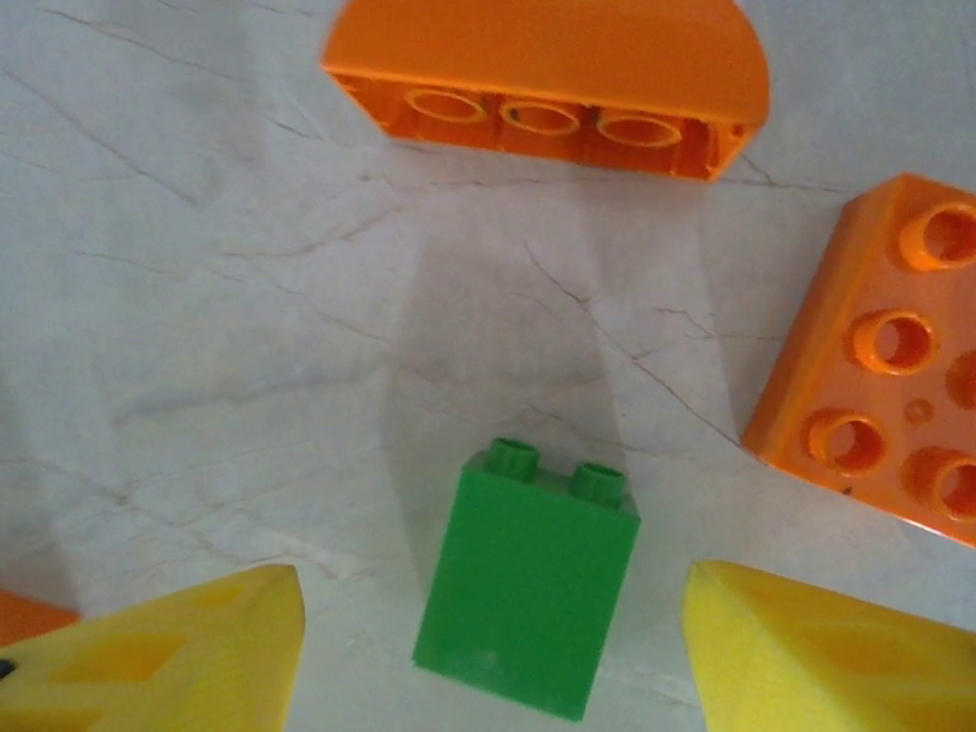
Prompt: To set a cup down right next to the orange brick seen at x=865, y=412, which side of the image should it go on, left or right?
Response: Right.

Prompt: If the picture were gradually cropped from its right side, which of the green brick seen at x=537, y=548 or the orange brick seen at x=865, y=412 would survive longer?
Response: The green brick.

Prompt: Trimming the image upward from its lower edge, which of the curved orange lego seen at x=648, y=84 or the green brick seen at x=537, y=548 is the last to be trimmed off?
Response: The curved orange lego.

